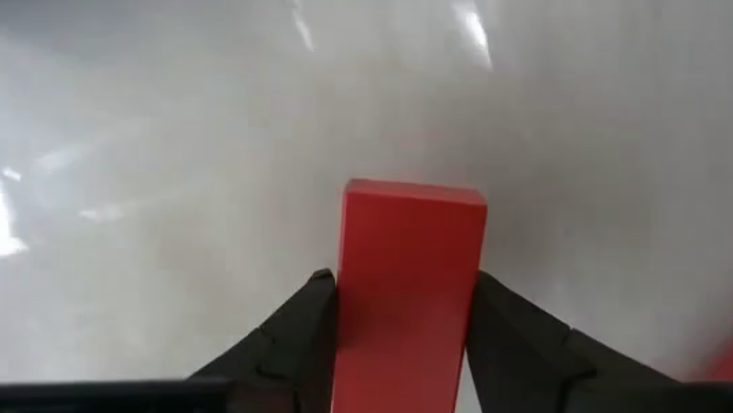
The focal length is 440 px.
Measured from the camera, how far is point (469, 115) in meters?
0.12

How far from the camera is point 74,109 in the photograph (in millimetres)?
142

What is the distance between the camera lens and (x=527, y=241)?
0.415 ft

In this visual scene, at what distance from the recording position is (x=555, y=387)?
2.46 inches

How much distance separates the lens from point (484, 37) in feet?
0.39

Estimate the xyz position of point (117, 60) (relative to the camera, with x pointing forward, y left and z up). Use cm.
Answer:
(13.6, 7.8, 4.6)

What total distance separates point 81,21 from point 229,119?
5.7 centimetres

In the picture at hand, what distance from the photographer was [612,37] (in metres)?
0.11

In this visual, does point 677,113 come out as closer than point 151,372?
Yes

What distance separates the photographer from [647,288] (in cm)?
12.3

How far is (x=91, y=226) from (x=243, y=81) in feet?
0.24

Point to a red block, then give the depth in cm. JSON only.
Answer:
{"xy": [406, 299], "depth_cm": 10.0}

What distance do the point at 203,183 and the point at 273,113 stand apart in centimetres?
3.2

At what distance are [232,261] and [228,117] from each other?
45 millimetres

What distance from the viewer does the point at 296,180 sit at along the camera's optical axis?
134 millimetres

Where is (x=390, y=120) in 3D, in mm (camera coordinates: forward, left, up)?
(127, -7, 24)
